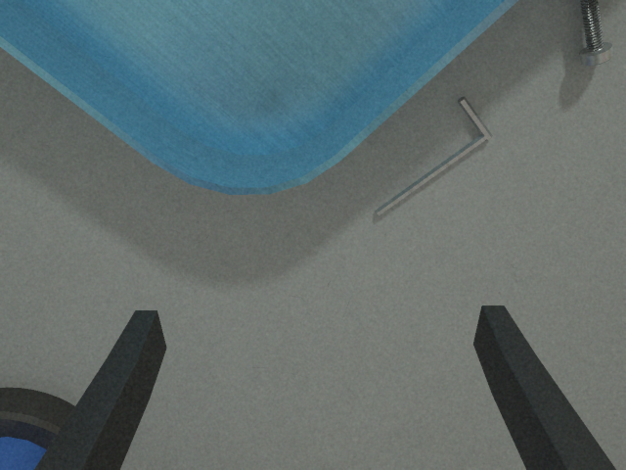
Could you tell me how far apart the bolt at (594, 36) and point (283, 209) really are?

Approx. 14.6 cm

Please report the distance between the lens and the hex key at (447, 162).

Approx. 22.3 cm

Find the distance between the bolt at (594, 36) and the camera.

Approx. 18.8 cm

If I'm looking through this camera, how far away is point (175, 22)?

Approx. 18.8 cm

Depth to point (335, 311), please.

Approx. 27.6 cm

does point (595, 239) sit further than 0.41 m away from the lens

No

